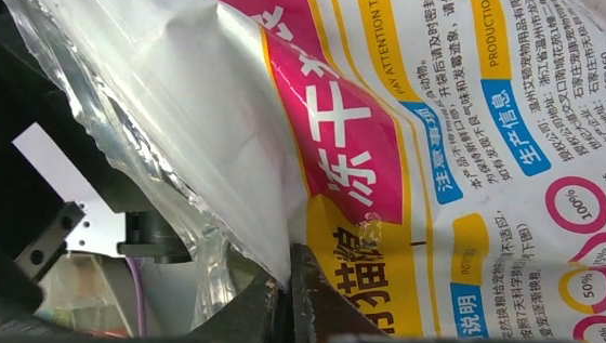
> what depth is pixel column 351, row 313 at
About 89 millimetres.
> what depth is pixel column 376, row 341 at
About 34 millimetres.
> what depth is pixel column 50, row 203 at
About 197 millimetres.
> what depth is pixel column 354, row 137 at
About 151 millimetres.
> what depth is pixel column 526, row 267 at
About 168 millimetres.
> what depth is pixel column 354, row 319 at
About 85 millimetres.
